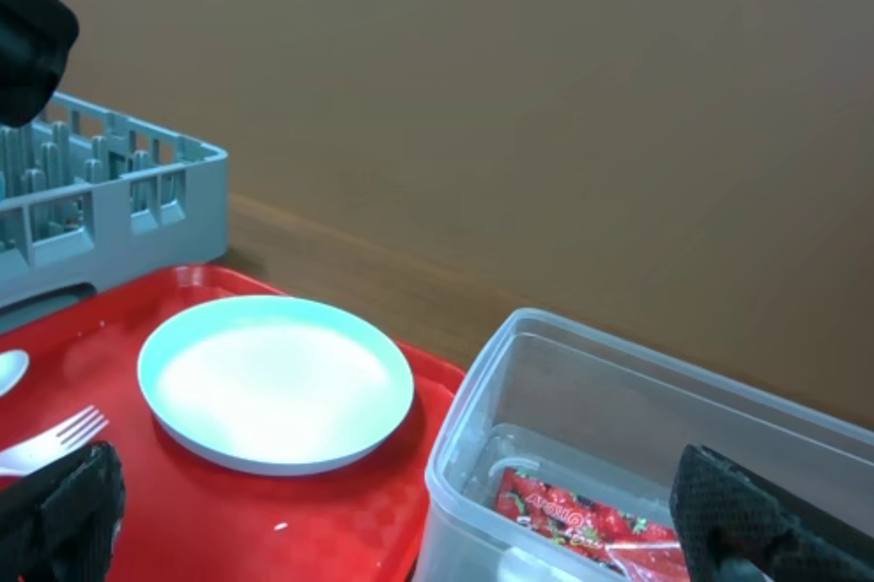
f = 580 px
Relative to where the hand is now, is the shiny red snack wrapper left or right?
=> right
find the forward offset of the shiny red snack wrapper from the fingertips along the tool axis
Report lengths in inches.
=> 6.1 in
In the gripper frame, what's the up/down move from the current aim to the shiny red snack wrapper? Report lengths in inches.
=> down 8.0 in
